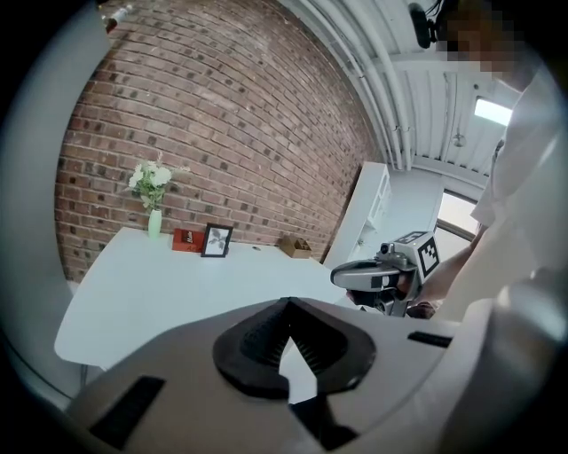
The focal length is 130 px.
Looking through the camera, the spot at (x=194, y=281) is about 14 in away.
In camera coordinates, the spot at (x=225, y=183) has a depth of 26 in.
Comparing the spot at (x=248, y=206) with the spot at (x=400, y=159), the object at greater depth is the spot at (x=400, y=159).
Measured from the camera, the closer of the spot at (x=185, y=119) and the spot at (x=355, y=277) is the spot at (x=355, y=277).
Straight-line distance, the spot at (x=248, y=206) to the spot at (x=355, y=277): 28 in.
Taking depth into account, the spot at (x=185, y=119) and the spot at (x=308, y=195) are 37 in apart.
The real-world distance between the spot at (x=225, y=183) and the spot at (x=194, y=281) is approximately 20 in.
